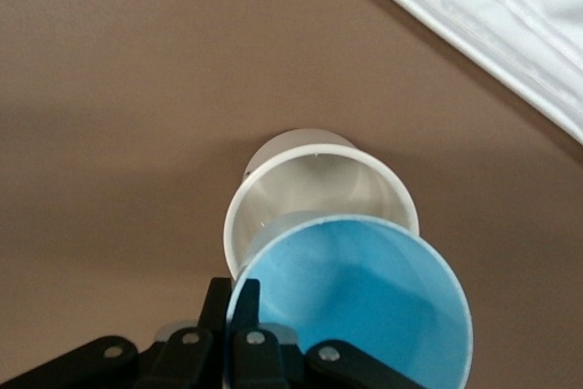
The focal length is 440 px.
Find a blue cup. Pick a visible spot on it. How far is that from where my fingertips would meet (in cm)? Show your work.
Where the fingertips would meet: at (234, 316), depth ≈ 16.4 cm
Blue cup: at (351, 278), depth ≈ 20.1 cm
Ahead = object depth - fingertip depth = 20.1 - 16.4 = 3.7 cm
Right of the fingertips ≈ 5.1 cm
Down from the fingertips ≈ -0.4 cm
Total distance = √(ahead² + right² + down²) = √(3.7² + 5.1² + (-0.4)²) = 6.3 cm
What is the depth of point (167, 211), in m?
0.304
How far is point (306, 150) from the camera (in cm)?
21.3
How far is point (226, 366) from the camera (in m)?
0.128
